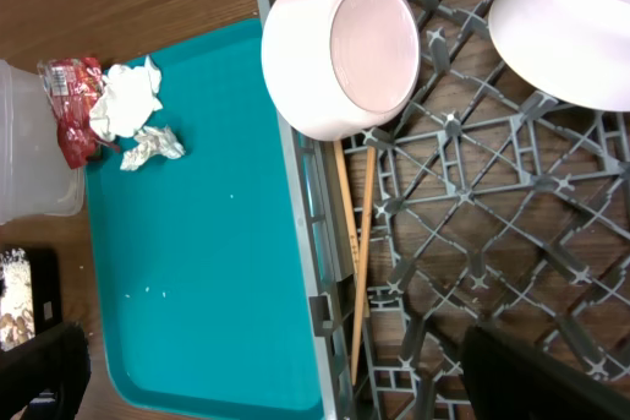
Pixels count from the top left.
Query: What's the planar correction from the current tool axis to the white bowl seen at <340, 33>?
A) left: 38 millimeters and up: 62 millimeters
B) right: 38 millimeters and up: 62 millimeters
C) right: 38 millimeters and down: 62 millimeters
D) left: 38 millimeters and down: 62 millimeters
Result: B) right: 38 millimeters and up: 62 millimeters
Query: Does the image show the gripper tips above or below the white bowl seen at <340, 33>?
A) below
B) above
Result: A) below
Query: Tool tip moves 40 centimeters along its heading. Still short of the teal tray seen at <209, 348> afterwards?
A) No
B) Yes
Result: A) No
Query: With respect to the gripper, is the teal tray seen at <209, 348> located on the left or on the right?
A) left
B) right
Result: A) left
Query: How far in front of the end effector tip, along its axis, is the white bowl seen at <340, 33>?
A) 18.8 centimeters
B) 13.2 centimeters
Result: A) 18.8 centimeters
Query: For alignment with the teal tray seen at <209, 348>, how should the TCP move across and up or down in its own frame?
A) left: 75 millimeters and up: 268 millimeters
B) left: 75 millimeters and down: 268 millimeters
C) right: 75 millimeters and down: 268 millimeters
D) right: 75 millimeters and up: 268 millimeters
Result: B) left: 75 millimeters and down: 268 millimeters
